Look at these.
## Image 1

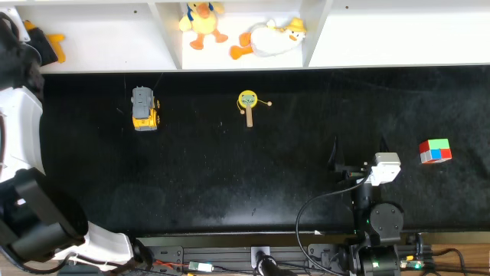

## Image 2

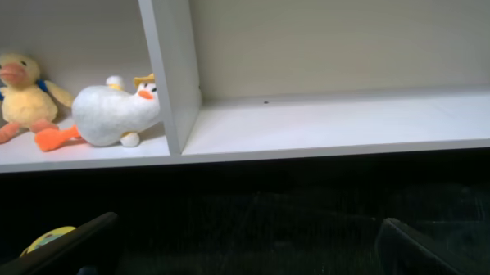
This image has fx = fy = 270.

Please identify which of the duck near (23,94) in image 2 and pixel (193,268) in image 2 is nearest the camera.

pixel (193,268) in image 2

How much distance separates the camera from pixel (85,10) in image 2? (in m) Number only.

0.385

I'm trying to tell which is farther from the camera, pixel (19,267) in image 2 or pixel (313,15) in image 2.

pixel (313,15) in image 2

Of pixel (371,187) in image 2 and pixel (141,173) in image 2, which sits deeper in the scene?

pixel (141,173) in image 2

